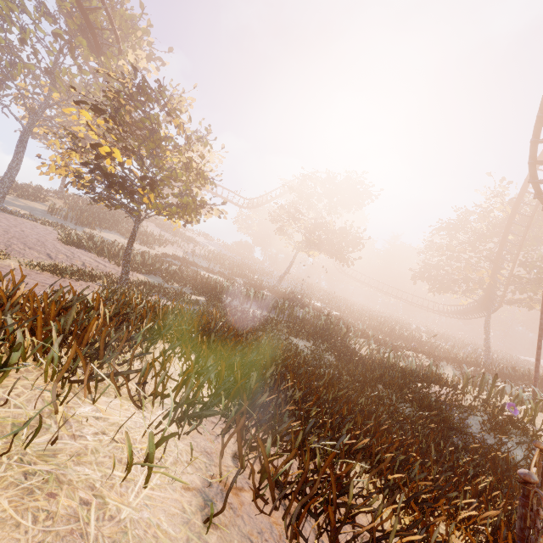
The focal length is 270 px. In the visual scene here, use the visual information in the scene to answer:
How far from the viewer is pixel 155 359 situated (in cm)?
257

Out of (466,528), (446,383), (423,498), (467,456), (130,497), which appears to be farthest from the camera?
(446,383)

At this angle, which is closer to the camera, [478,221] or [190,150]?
[190,150]

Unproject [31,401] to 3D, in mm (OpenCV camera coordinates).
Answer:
(-1466, 797, 1661)

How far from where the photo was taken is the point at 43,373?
1.93 metres

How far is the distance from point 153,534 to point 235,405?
1.14 metres

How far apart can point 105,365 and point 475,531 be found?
4.21m

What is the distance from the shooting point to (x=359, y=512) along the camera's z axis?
6.63ft

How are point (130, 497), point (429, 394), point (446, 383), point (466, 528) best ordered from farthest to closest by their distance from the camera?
point (446, 383)
point (429, 394)
point (466, 528)
point (130, 497)

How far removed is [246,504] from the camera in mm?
1728

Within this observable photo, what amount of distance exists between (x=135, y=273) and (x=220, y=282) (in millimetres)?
9954

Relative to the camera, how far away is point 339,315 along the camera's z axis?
29844 mm

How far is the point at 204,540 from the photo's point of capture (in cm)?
137

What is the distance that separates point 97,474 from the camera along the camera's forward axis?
1405mm

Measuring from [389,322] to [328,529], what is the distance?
124ft

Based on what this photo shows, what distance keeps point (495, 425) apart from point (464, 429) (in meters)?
1.00

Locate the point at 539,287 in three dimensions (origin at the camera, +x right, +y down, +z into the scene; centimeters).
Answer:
(2758, 162, 2797)

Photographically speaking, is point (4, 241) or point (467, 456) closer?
point (467, 456)

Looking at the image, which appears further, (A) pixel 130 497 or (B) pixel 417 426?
(B) pixel 417 426

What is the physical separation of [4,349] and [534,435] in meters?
11.3

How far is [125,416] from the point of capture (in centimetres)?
191

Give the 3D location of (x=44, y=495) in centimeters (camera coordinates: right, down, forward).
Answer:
(-100, 99, 119)

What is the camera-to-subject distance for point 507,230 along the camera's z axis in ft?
80.5
